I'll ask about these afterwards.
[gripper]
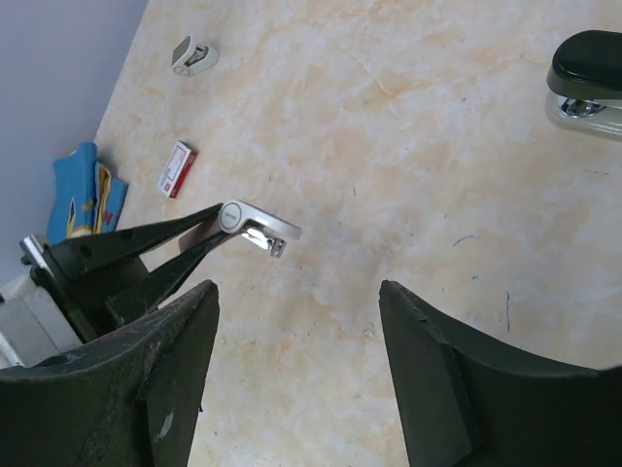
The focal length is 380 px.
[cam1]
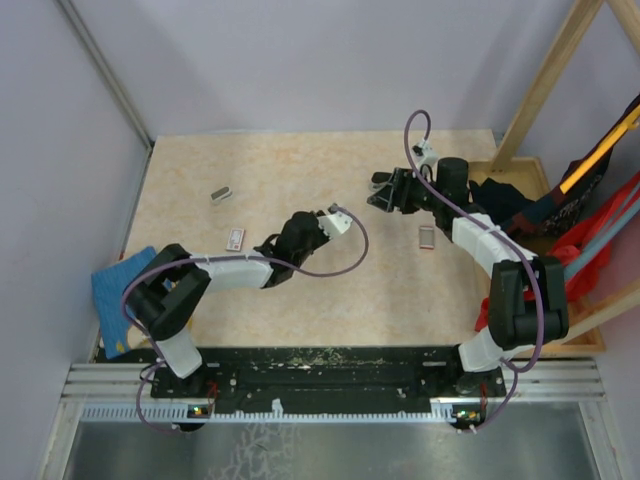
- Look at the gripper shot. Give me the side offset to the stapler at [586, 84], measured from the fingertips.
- Just about 14.6 cm to the right.
